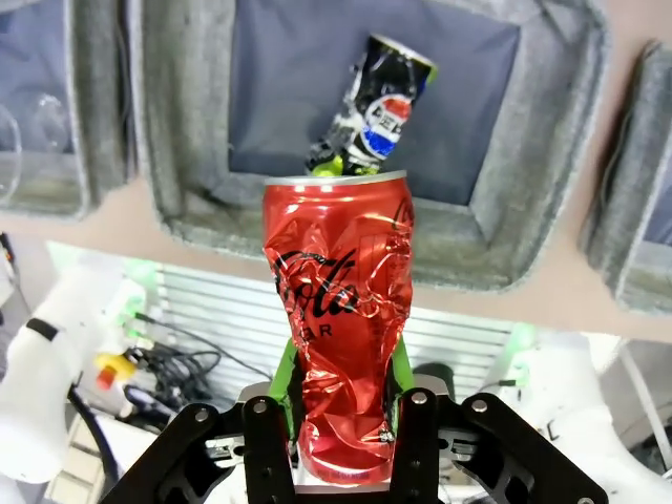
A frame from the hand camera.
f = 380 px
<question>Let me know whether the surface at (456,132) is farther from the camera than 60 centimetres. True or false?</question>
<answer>False.</answer>
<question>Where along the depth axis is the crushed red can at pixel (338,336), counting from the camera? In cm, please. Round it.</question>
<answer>12 centimetres.</answer>
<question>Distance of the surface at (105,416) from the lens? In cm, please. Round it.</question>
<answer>77 centimetres.</answer>
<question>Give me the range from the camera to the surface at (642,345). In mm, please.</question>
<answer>1497 millimetres.</answer>
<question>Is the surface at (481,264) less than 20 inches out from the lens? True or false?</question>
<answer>True.</answer>
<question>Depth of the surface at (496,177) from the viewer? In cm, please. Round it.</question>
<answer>28 centimetres.</answer>
